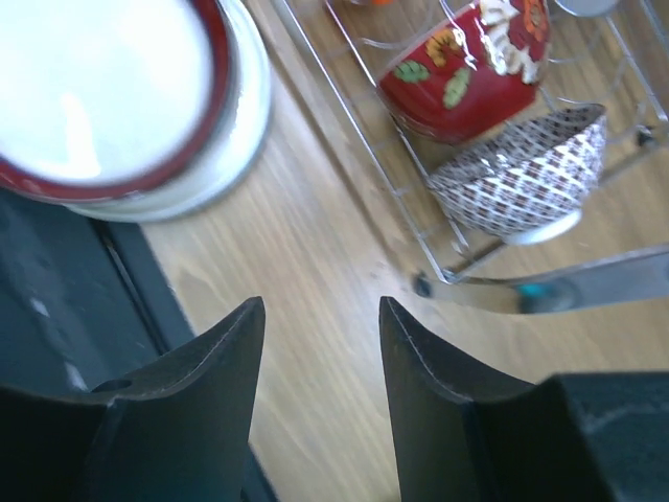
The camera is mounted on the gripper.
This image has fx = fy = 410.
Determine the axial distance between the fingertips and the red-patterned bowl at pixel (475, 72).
Ignoring sideways offset, the red-patterned bowl at pixel (475, 72) is ahead of the fingertips along the gripper's pointing direction by 13.8 cm.
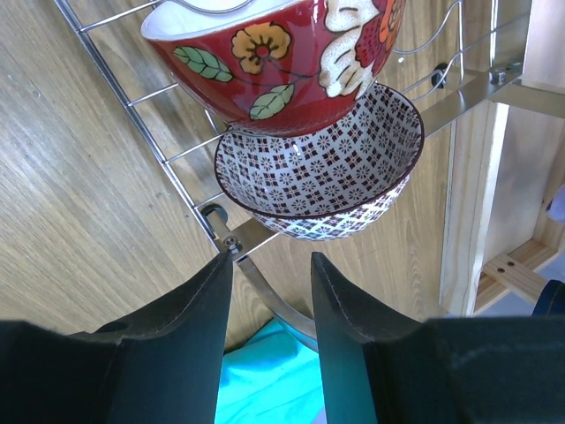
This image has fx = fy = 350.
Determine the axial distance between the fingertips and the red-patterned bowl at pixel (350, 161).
Ignoring sideways offset, the red-patterned bowl at pixel (350, 161) is ahead of the fingertips along the gripper's pointing direction by 8.0 cm.
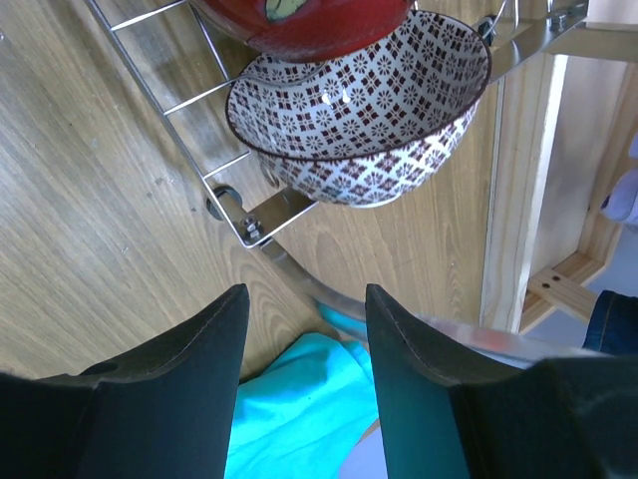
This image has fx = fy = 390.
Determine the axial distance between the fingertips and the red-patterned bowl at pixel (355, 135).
Ignoring sideways offset, the red-patterned bowl at pixel (355, 135) is ahead of the fingertips along the gripper's pointing direction by 9.5 cm.
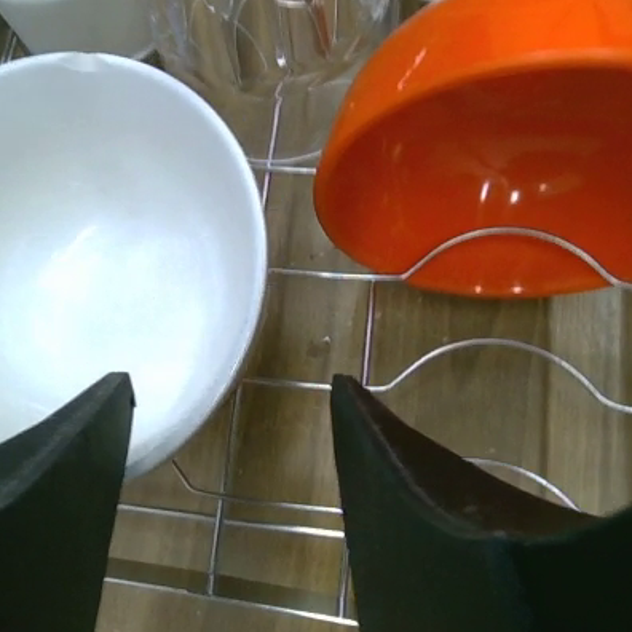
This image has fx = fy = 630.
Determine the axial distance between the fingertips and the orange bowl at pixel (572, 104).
Ignoring sideways offset, the orange bowl at pixel (572, 104) is ahead of the fingertips along the gripper's pointing direction by 6.7 cm.
